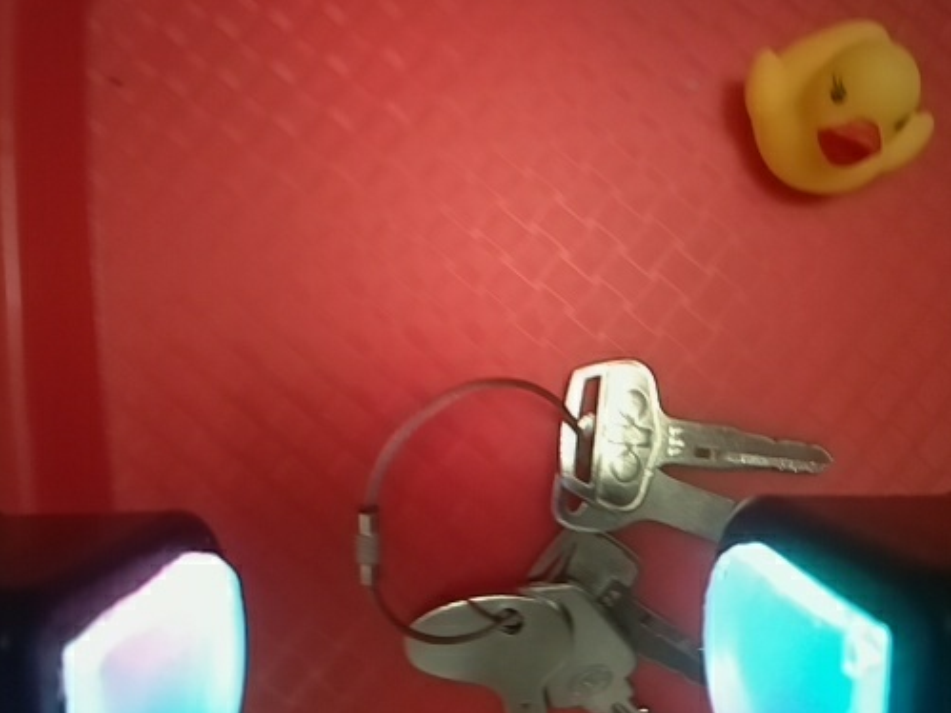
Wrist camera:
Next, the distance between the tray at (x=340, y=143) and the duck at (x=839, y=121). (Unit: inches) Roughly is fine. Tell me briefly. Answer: The distance of the tray at (x=340, y=143) from the duck at (x=839, y=121) is about 4 in.
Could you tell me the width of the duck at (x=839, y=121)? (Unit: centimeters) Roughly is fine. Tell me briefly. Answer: A grasp on the duck at (x=839, y=121) requires a jaw opening of about 3 cm.
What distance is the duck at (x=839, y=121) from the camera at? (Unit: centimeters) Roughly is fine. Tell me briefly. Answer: Seen from the camera, the duck at (x=839, y=121) lies at a depth of 11 cm.
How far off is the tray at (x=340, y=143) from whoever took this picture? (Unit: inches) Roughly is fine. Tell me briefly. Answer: The distance between the lens and the tray at (x=340, y=143) is 5 in.
